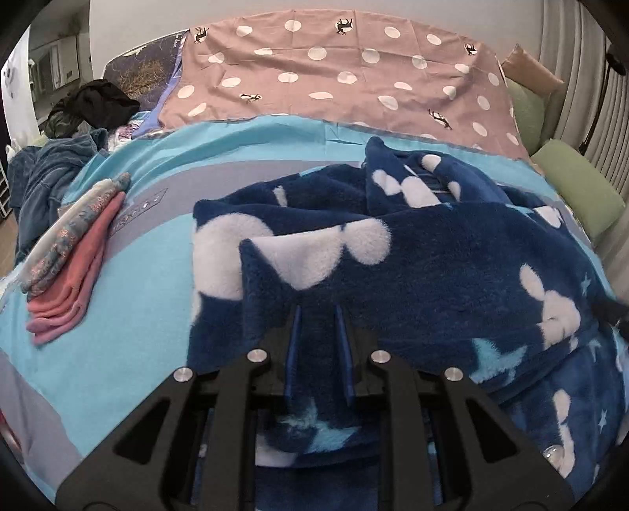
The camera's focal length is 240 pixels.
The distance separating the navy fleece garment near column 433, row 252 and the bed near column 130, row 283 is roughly 25.4 cm.
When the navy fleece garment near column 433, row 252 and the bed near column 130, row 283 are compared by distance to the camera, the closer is the navy fleece garment.
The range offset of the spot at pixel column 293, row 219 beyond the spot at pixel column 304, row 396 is 7.0 cm.
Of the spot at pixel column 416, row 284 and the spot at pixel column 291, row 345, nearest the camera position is the spot at pixel column 291, row 345.
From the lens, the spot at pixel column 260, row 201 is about 18.8 cm away.
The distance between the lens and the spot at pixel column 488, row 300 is 11.2 cm.
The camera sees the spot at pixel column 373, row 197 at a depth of 18.0 cm.
